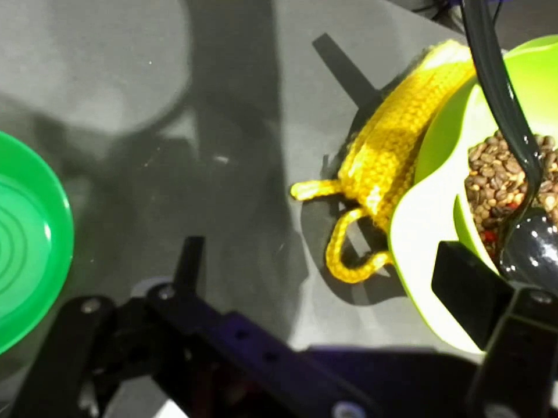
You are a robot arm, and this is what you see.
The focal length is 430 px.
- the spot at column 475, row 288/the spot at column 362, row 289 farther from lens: The spot at column 362, row 289.
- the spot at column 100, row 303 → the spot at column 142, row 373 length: 2 cm.
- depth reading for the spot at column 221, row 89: 30 cm.
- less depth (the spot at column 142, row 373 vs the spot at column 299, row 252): The spot at column 142, row 373.
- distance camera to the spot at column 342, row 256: 30 cm.
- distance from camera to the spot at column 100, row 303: 10 cm.
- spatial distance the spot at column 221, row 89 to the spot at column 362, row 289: 17 cm.
